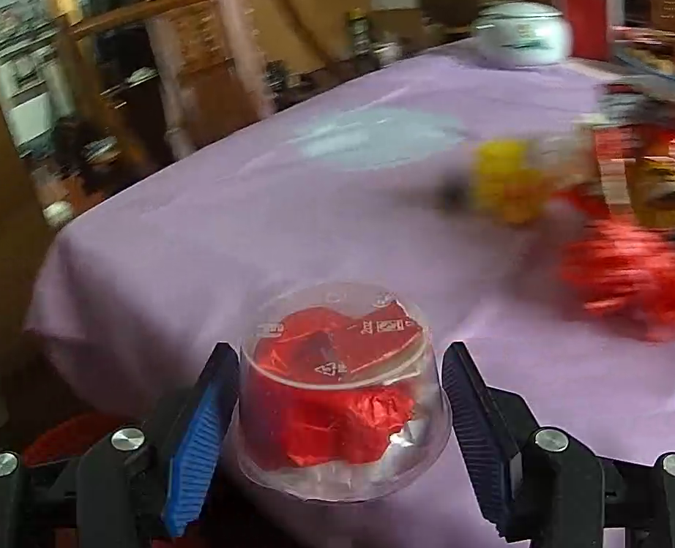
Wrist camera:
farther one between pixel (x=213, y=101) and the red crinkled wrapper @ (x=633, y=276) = pixel (x=213, y=101)
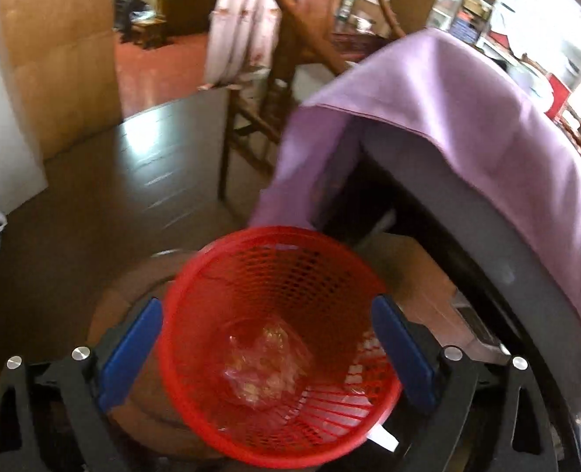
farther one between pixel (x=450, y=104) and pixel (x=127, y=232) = pixel (x=127, y=232)
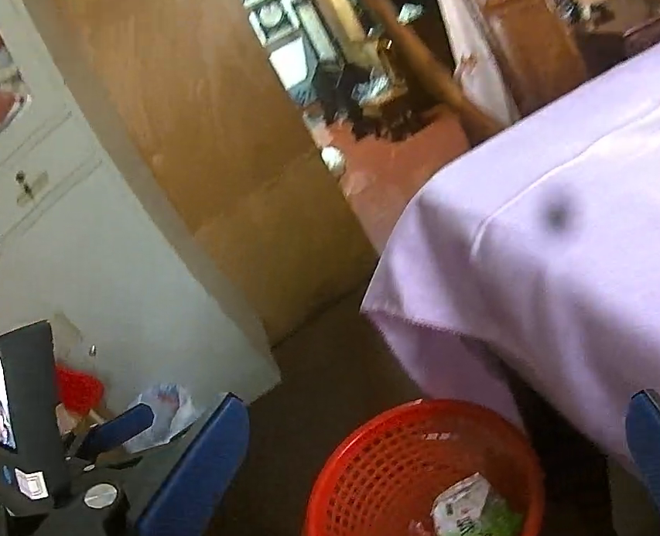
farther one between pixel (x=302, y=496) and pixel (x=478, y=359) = pixel (x=302, y=496)
